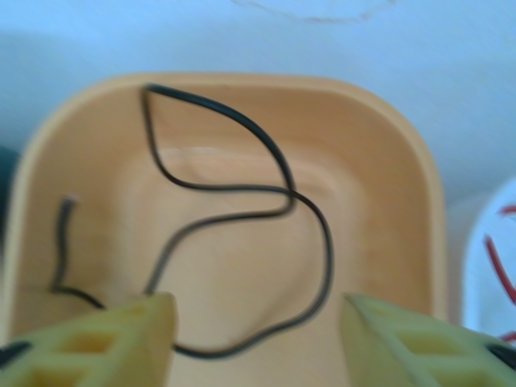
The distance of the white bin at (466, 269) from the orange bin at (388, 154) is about 5cm.
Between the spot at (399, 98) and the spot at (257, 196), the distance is 10cm.
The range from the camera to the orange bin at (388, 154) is 13cm.
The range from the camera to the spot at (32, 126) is 19cm.
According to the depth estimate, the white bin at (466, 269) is 12cm from the camera.
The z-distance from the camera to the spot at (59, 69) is 20cm.
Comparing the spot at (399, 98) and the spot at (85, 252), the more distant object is the spot at (399, 98).
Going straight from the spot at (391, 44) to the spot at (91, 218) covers 19cm.
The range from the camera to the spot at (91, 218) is 16cm.
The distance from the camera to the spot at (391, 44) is 19cm.
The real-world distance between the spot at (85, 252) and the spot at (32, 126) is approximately 10cm.
